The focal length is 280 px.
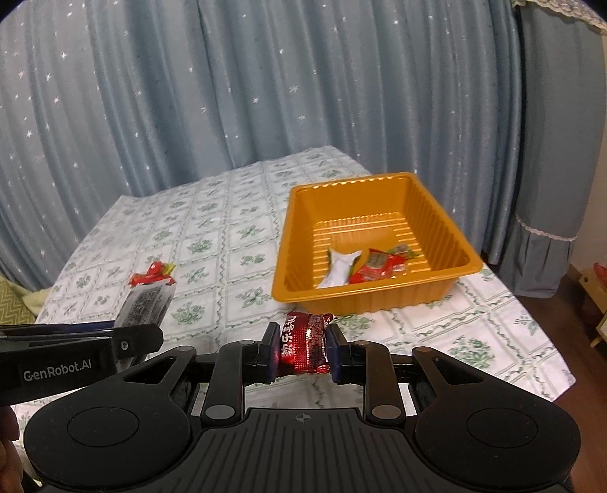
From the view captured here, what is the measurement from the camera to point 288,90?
30.88 inches

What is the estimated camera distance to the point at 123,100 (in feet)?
2.236

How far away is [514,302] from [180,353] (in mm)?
346

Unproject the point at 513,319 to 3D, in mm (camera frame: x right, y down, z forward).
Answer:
(237, 64, 251)

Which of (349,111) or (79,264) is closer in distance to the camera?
(79,264)

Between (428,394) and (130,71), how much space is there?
41.04 inches

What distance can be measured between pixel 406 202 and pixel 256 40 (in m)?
0.737

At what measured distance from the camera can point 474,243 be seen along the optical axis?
1.302m

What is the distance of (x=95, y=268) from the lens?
0.518m

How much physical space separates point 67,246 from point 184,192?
66.7 cm

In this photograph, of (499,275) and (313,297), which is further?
(499,275)

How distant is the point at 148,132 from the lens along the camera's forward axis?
0.779 metres

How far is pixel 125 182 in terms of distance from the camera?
0.832 meters

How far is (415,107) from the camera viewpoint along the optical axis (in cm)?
82.7

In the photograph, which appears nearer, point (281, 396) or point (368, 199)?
point (281, 396)

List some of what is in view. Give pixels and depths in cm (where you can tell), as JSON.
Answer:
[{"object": "orange tray", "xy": [364, 300]}, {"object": "dark red snack packet", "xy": [303, 343], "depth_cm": 12.8}, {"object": "white packet", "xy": [339, 267], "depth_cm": 34.8}]

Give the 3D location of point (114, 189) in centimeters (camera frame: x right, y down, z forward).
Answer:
(-68.5, -26.5, 84.3)

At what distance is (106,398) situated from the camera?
53 mm
